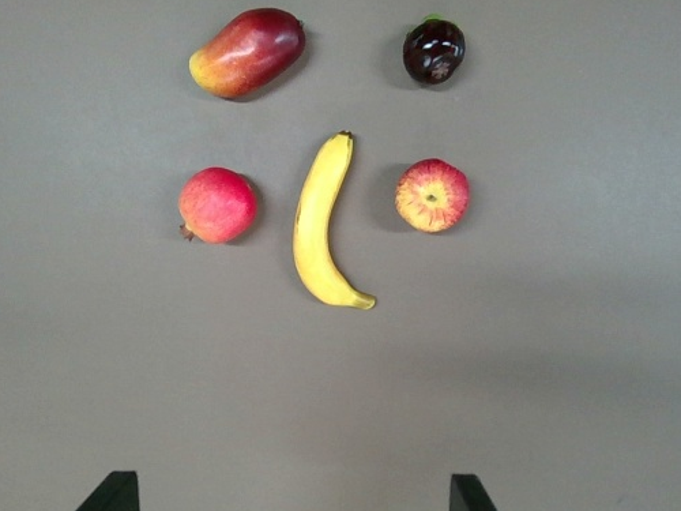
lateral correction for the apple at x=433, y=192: Right.
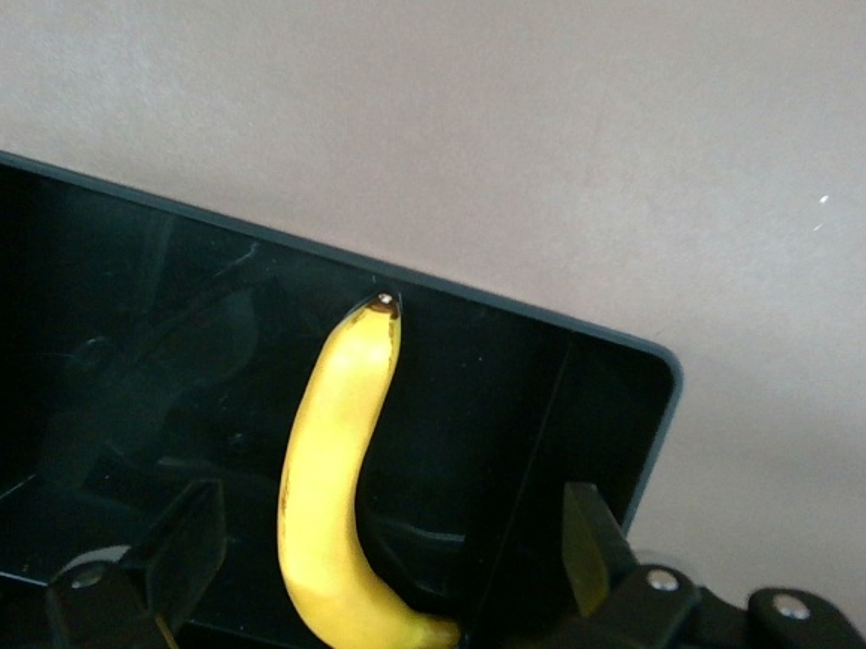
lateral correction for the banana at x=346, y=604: Left.
